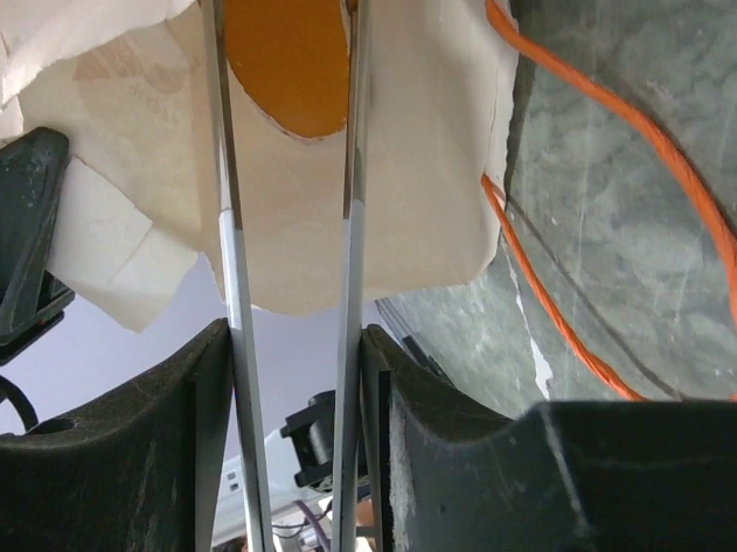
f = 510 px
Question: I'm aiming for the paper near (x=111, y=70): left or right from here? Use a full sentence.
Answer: The paper near (x=111, y=70) lies to the gripper's left.

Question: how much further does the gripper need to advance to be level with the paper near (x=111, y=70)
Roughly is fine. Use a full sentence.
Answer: Ignoring sideways offset, the paper near (x=111, y=70) is ahead of the fingertips along the gripper's axis by 4 inches.

